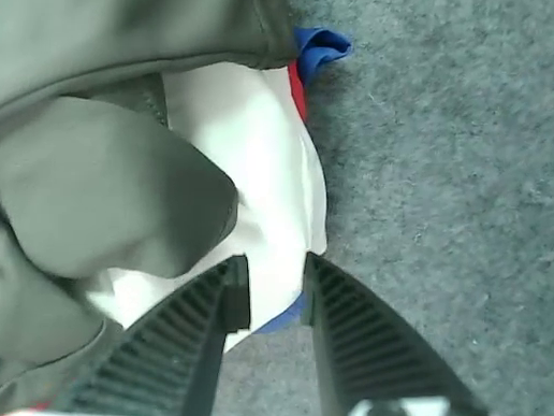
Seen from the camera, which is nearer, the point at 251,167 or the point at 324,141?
the point at 251,167

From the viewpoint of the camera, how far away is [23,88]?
12.4cm

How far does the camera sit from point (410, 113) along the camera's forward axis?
0.237 meters

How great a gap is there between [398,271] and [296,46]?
5.21 inches

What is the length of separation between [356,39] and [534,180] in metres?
0.112

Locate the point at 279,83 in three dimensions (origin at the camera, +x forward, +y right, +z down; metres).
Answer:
(0.189, 0.001, -0.049)

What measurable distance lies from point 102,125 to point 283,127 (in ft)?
0.231

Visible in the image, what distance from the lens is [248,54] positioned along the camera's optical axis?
0.523 feet

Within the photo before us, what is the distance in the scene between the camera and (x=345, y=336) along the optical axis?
9.4 cm

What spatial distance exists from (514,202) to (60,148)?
0.692ft

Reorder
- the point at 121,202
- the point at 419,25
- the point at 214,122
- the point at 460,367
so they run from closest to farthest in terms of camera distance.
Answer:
the point at 121,202 < the point at 214,122 < the point at 419,25 < the point at 460,367

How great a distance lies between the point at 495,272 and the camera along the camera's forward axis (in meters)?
0.251

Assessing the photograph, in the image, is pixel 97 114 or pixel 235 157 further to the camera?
pixel 235 157

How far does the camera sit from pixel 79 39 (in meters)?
0.129

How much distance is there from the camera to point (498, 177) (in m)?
0.242

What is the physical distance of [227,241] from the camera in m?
0.186

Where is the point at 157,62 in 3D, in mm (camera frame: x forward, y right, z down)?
(139, -35, -42)

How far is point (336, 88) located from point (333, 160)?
3.5 centimetres

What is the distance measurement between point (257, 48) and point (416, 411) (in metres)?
0.124

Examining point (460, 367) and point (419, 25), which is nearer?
point (419, 25)

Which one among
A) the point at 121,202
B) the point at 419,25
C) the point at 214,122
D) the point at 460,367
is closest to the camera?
the point at 121,202

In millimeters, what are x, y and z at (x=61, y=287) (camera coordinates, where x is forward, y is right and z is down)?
(148, -65, 24)

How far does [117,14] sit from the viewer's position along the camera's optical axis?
134 millimetres
